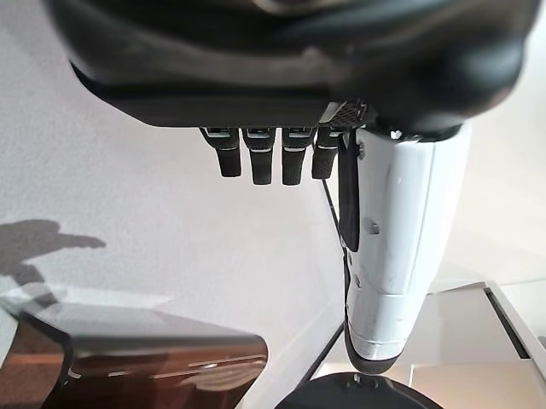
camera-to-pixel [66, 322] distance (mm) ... 513
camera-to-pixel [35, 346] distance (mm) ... 466
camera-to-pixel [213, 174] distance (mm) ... 938
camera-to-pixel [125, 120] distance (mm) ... 710
